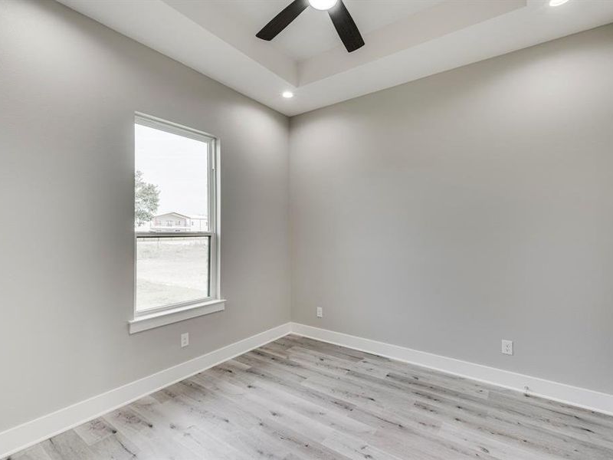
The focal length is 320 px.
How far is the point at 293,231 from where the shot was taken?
419 cm

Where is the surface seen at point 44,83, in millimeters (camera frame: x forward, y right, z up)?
(2134, -1754, 982)

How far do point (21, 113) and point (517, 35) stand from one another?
3612mm

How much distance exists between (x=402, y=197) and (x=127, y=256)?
2.63m

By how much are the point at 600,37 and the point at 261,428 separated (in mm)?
3814

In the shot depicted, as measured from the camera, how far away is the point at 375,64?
2.93 m

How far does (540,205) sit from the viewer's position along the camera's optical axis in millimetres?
2588

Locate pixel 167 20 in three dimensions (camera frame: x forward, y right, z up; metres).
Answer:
(2.36, -1.03, 1.56)

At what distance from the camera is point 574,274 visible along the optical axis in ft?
8.09

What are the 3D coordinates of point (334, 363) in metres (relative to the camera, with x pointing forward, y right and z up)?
(3.25, 0.29, -1.38)

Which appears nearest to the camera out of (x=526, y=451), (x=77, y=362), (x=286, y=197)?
(x=526, y=451)

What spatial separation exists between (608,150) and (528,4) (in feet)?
4.01

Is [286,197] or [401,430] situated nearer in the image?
[401,430]

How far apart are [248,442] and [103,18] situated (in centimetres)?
316

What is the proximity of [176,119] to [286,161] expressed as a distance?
63.1 inches

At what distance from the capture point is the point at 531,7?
2168 mm

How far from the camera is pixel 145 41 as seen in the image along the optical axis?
2625mm

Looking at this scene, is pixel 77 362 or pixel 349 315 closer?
pixel 77 362

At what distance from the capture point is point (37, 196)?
210 centimetres

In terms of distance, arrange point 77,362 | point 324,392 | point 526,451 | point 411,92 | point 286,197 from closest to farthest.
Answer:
point 526,451, point 77,362, point 324,392, point 411,92, point 286,197

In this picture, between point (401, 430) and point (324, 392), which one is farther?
point (324, 392)

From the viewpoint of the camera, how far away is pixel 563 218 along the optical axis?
250cm

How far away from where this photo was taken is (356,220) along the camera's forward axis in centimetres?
364
